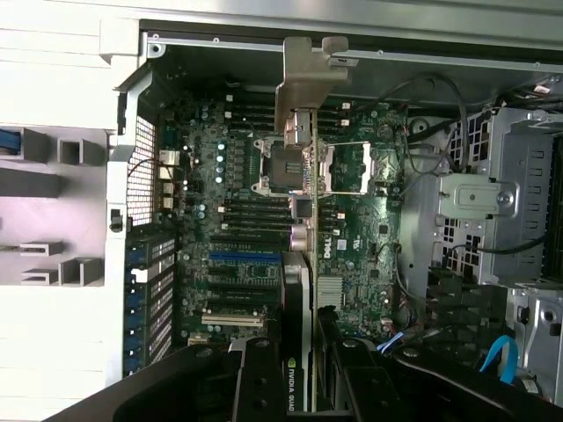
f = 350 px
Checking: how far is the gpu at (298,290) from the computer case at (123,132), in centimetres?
24.5 cm
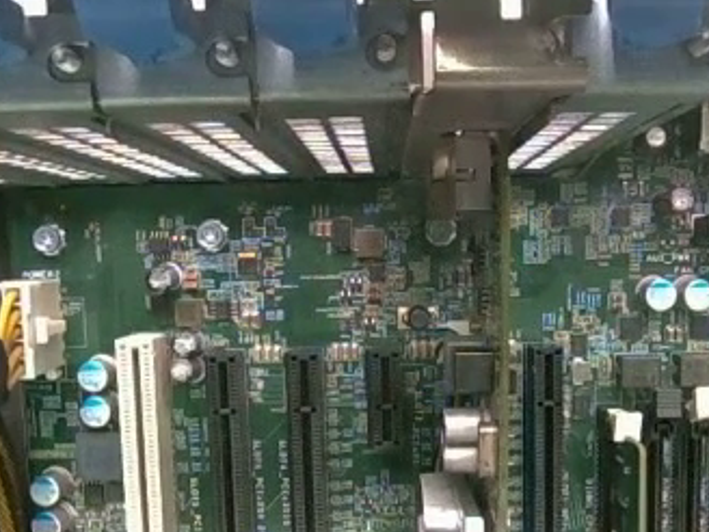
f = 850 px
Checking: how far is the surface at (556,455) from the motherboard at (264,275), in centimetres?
9.0 cm
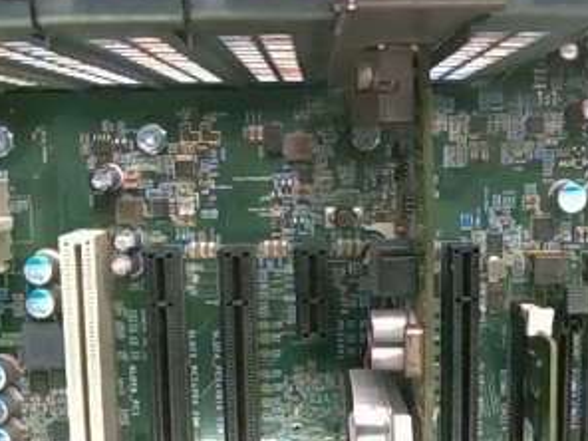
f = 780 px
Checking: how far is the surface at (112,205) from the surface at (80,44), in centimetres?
9.4 cm
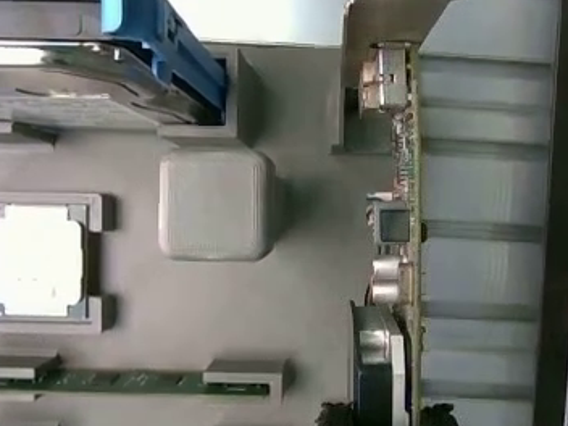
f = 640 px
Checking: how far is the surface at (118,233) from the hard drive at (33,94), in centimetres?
11.5 cm
